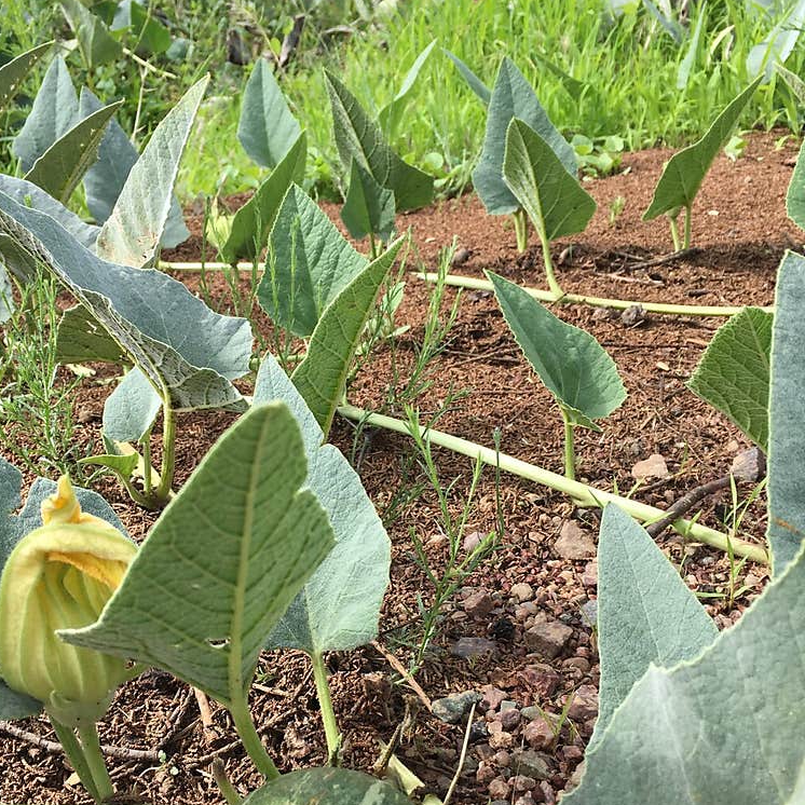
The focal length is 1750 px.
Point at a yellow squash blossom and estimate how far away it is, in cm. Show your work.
Location: (60, 602)
Edges: (55, 721), (69, 479)
Size in pixels = sqrt((69 - 55)^2 + (721 - 479)^2) = 242 px
Physical size ≈ 7.2 cm
Depth = focal length * physical size / size in pixels = 1750 * 7.2 / 242 = 52.1 cm
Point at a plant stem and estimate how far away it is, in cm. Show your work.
Location: (562, 485)
Edges: (337, 408), (767, 557)
Size in pixels = sqrt((767 - 337)^2 + (557 - 408)^2) = 455 px
Physical size ≈ 20.0 cm
Depth = focal length * physical size / size in pixels = 1750 * 20.0 / 455 = 76.9 cm
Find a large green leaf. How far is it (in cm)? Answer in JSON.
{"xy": [126, 304], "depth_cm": 63.6}
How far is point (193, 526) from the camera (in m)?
0.44
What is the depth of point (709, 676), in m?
0.45
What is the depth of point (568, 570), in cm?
73.6
